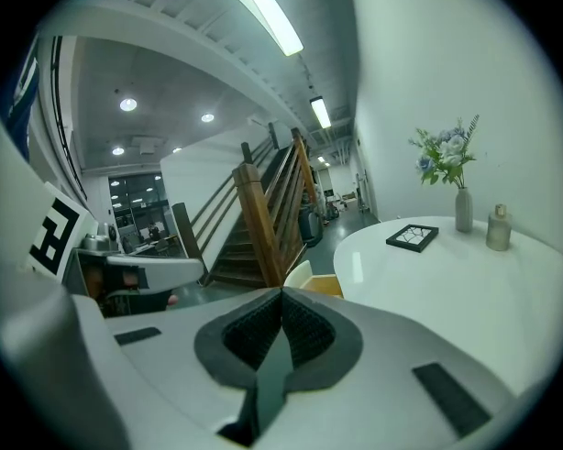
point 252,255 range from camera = 1927 mm
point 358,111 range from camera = 1664 mm
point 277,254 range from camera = 1209 mm
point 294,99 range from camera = 1883 mm
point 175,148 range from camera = 2649 mm
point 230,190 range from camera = 2701 mm
